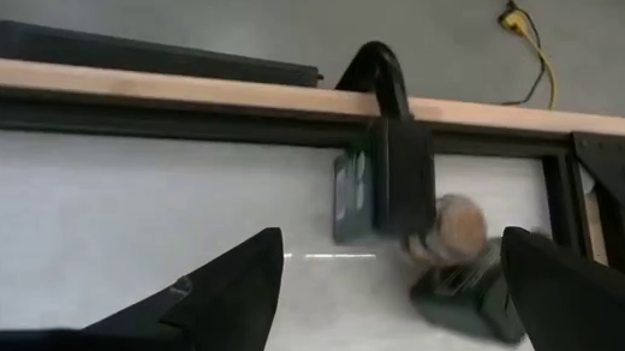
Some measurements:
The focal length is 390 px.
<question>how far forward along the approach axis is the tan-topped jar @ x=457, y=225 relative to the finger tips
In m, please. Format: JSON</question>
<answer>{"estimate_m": 0.100}</answer>
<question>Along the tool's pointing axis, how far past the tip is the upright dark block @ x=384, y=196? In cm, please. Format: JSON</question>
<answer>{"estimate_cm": 8.0}</answer>
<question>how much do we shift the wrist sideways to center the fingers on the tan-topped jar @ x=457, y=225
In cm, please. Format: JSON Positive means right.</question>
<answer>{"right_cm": 4.2}</answer>
